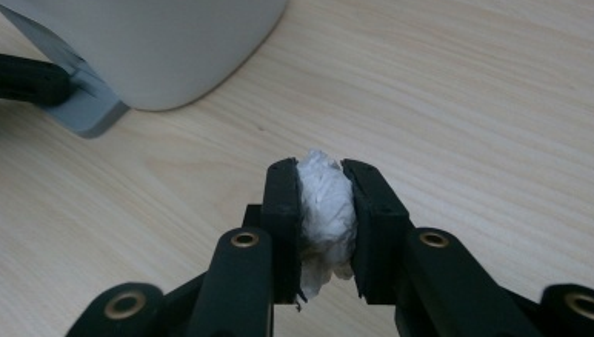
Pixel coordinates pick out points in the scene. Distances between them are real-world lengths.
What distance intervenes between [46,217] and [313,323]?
16.9 cm

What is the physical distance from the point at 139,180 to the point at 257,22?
0.445 feet

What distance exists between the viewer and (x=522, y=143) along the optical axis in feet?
0.675

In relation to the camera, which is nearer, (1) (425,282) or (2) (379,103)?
(1) (425,282)

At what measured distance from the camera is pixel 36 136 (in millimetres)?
228

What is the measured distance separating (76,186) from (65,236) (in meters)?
0.032

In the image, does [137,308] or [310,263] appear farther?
[310,263]

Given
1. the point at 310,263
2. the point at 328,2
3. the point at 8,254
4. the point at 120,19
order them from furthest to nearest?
the point at 328,2 > the point at 8,254 > the point at 120,19 > the point at 310,263

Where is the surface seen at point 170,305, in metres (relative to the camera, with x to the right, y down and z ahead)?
(-0.024, 0.026, 0.063)

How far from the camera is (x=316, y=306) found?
0.169 meters

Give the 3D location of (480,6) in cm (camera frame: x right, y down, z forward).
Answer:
(14.6, -12.9, 26.6)

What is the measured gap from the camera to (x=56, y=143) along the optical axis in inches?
8.81

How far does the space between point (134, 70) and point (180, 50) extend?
2.9 cm

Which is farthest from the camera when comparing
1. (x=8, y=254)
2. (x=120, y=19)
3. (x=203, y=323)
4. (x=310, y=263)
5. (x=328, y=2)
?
(x=328, y=2)

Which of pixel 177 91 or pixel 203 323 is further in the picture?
pixel 177 91

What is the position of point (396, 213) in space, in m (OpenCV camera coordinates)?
(0.023, 0.010, 0.077)

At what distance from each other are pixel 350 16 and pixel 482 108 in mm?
125

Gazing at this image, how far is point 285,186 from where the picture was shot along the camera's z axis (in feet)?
0.291

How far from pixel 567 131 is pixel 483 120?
4.9cm

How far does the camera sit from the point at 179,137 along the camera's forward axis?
220 millimetres

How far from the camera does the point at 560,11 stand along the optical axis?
0.259 meters

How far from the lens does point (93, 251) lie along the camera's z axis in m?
0.187

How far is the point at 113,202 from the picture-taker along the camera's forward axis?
20.1 centimetres
